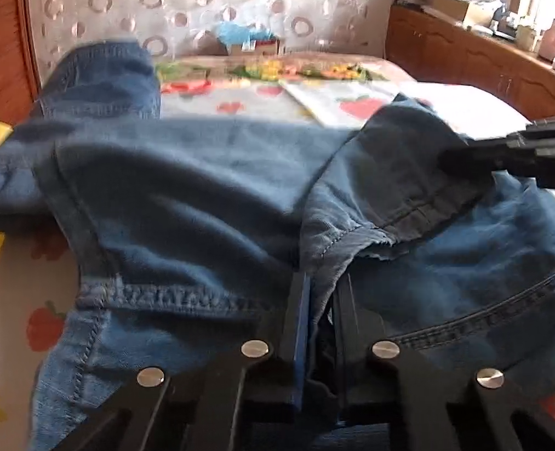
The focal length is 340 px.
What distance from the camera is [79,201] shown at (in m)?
0.166

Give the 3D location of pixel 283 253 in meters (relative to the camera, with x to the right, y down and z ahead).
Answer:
(0.003, 0.014, 0.164)

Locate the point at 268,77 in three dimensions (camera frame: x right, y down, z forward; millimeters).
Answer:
(-46, -557, 1200)

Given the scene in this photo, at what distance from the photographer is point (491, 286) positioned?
0.148 metres

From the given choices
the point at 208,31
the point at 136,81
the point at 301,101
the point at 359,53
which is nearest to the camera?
the point at 136,81

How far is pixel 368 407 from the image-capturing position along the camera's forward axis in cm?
6.6

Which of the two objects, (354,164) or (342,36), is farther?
(342,36)

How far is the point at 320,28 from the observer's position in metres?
1.919

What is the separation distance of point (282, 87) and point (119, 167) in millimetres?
337

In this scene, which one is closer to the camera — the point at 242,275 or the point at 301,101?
the point at 242,275

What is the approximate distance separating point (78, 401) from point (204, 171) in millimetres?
127

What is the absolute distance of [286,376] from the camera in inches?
2.96

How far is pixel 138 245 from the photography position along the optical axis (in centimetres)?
15.9

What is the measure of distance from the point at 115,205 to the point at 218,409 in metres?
0.138

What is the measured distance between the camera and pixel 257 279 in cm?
15.5

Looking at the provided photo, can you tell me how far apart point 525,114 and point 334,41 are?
4.372 ft

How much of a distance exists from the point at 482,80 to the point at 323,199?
172.9cm

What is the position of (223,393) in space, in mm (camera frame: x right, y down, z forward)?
(-13, 36, 66)

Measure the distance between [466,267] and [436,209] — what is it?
0.123 ft

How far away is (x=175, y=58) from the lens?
185.2cm

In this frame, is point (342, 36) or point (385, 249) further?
point (342, 36)

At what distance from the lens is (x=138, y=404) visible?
6.3 centimetres

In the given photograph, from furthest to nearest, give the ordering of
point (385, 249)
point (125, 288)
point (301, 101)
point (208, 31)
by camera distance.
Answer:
point (208, 31) > point (301, 101) > point (385, 249) > point (125, 288)
